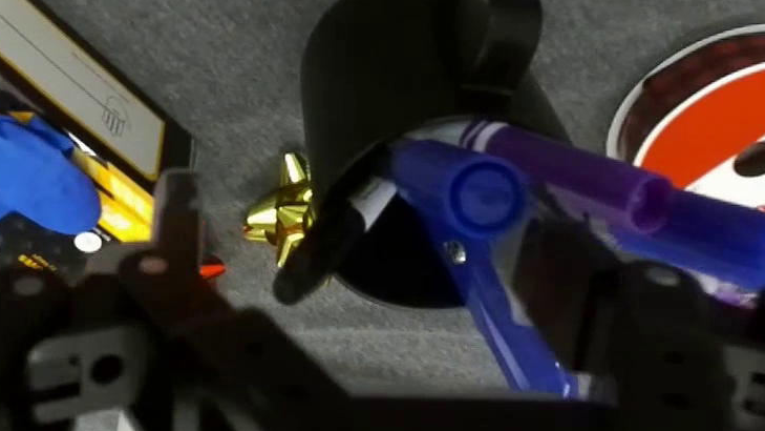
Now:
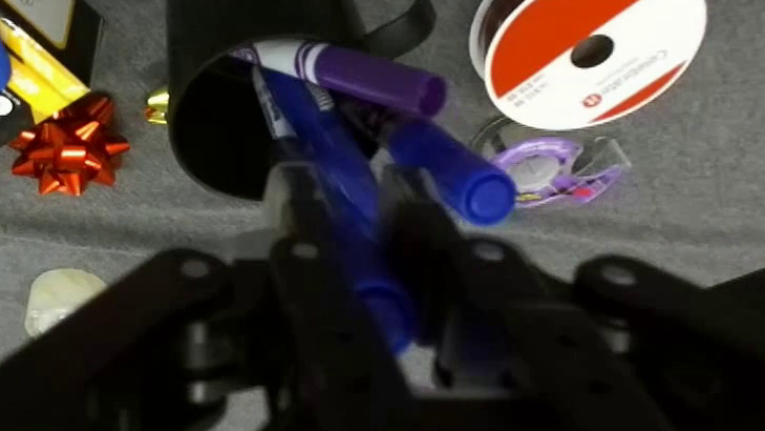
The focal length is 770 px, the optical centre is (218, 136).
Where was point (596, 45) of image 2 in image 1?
[761, 152]
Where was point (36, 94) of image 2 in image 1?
[126, 229]
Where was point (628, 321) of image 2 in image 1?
on the gripper
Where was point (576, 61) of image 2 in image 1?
[739, 170]
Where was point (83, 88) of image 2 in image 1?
hidden
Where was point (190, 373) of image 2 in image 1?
on the gripper
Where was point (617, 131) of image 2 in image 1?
out of view
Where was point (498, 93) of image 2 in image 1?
hidden
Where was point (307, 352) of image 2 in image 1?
on the gripper
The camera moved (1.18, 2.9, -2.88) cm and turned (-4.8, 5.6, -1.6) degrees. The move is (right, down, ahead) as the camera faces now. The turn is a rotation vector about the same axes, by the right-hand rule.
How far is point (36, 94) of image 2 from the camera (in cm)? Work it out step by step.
In image 1: (126, 229)
Lens distortion: small
Corrected for the turn = (126, 229) rotated by (4.8, -5.6, 1.6) degrees = (48, 161)
Parallax in y = 161 − 94 = 67 px
Pixels from centre = 161 − 136 = 25 px
Depth = (focal length × move down − pixels from centre × move ahead) / parallax = (770 × 2.9 − 25 × (-2.88)) / 67 = (2233 − (-72)) / 67 = 2305 / 67 = 34.4 cm
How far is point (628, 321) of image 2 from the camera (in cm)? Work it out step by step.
In image 1: it moves with the camera, so can't triangulate
Estimated depth ≈ 11.5 cm
